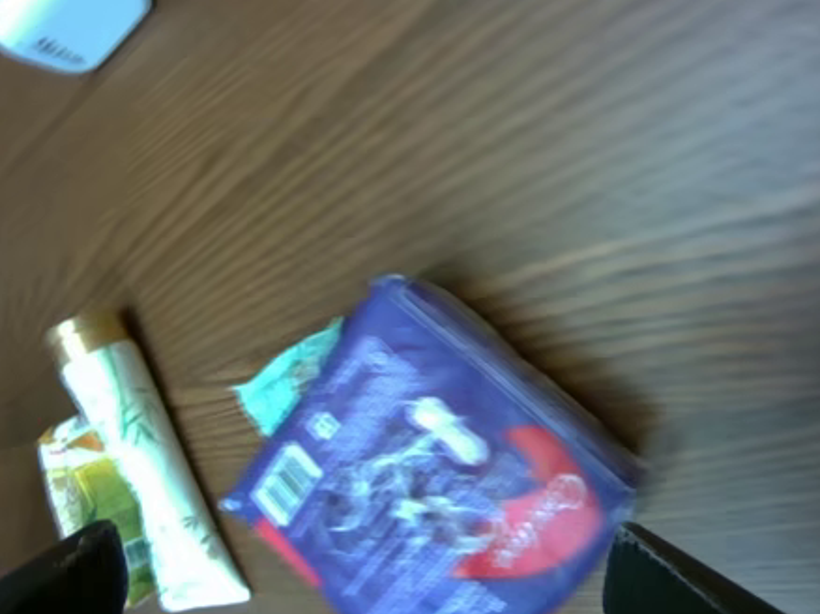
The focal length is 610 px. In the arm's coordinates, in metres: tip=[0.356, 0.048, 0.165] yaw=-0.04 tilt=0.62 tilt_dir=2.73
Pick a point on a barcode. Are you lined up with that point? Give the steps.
Barcode: at (294, 474)
Spot straight below the gripper: (612, 342)
Offset right in the picture ~ -0.111 m
Offset up in the picture ~ -0.061 m
Picture right, in the arm's axes = (cos(yaw), sin(yaw)) = (cos(-0.04), sin(-0.04)) = (0.999, -0.040)
Picture up, in the arm's axes = (-sin(yaw), cos(yaw)) = (0.040, 0.999)
Move = offset right * picture right + offset up * picture up = -0.111 * (0.999, -0.040) + (-0.061) * (0.040, 0.999) = (-0.113, -0.056) m
New position = tip + move = (0.356, 0.048) + (-0.113, -0.056) = (0.243, -0.008) m
Length of the move = sqrt((-0.113)**2 + (-0.056)**2) = 0.126 m
Lined up (within 0.02 m)? 0.126 >= 0.02, so no
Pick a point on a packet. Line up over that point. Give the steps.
Packet: at (435, 487)
Spot straight below the gripper: (612, 342)
Offset right in the picture ~ -0.046 m
Offset up in the picture ~ -0.051 m
Picture right, in the arm's axes = (cos(yaw), sin(yaw)) = (cos(-0.04), sin(-0.04)) = (0.999, -0.040)
Picture up, in the arm's axes = (-sin(yaw), cos(yaw)) = (0.040, 0.999)
Move = offset right * picture right + offset up * picture up = -0.046 * (0.999, -0.040) + (-0.051) * (0.040, 0.999) = (-0.048, -0.049) m
New position = tip + move = (0.356, 0.048) + (-0.048, -0.049) = (0.308, -0.001) m
Length of the move = sqrt((-0.048)**2 + (-0.049)**2) = 0.069 m
Lined up to begin with (within 0.02 m)? 0.069 >= 0.02, so no
